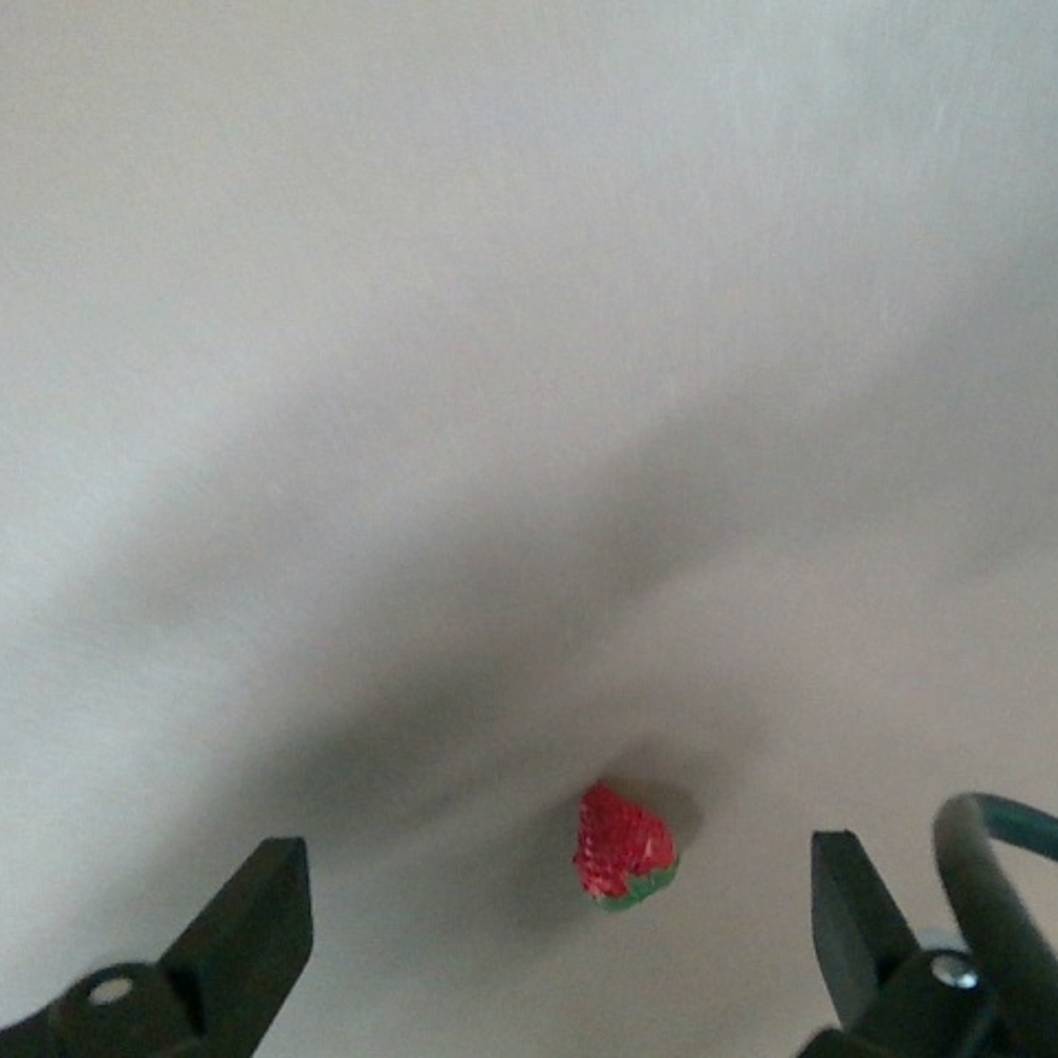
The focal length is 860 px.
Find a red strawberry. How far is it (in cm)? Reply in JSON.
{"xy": [624, 858], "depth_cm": 26.1}
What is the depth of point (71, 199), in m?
0.233
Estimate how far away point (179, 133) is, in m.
0.229
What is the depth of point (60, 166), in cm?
23.1
